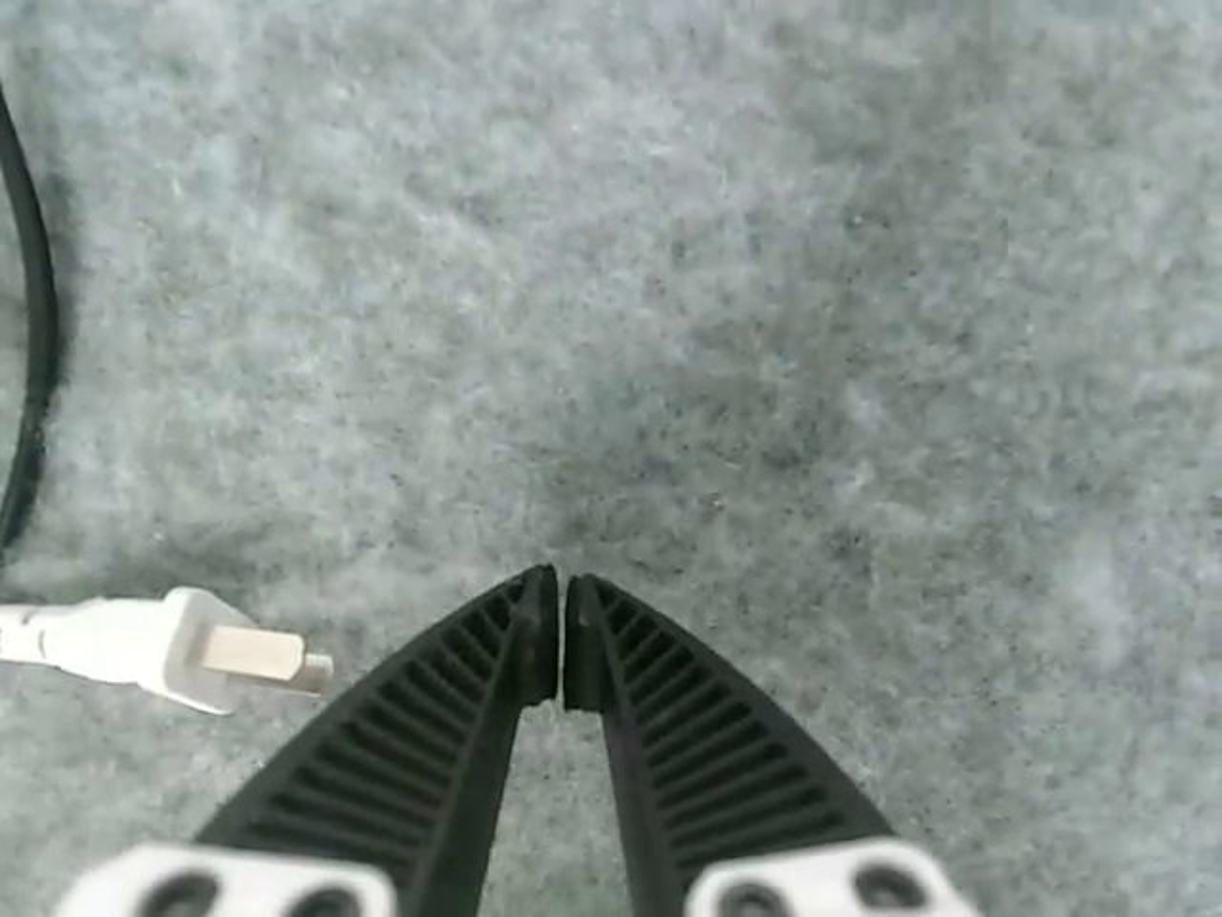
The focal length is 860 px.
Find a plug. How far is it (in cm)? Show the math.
Pixel: (182, 644)
Edges: (152, 692), (179, 587)
Size in pixels = sqrt((179 - 152)^2 + (692 - 587)^2) = 108 px
Actual size ≈ 1.5 cm
Distance from the camera = focal length * actual size / size in pixels = 860 * 1.5 / 108 = 11.9 cm
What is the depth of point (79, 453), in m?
0.14
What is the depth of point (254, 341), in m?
0.14
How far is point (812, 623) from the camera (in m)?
0.14
